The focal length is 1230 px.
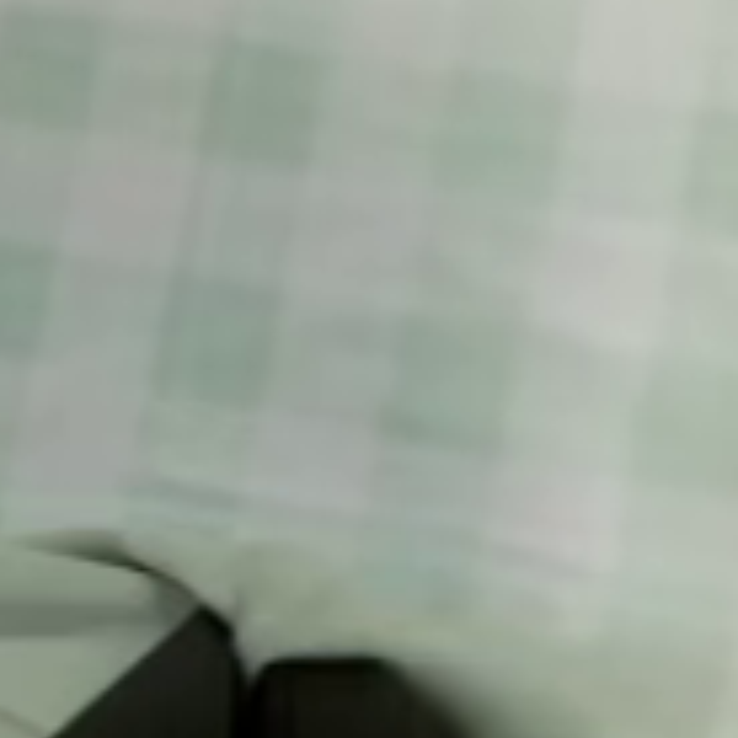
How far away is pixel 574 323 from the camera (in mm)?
394

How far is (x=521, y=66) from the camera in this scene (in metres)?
0.406

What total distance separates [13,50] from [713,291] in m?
0.245

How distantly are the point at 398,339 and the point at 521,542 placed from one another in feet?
0.244

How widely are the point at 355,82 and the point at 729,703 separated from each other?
22.5cm

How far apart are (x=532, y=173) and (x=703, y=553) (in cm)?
12.9

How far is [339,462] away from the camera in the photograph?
15.43 inches

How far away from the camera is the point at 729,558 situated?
38.2 centimetres

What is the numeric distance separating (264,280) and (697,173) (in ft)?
0.460

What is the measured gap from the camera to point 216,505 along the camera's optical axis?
1.285 ft

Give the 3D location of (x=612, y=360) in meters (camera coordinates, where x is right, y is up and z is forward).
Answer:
(0.075, 0.002, 0.392)

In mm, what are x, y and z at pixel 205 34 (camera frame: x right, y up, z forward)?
(-55, 113, 412)

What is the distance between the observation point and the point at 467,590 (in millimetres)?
385

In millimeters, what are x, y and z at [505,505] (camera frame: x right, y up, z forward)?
(42, -43, 388)

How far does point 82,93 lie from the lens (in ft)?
1.349

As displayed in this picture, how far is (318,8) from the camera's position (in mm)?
411

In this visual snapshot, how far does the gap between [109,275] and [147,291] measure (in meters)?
0.014

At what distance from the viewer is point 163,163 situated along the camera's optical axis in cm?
40.7
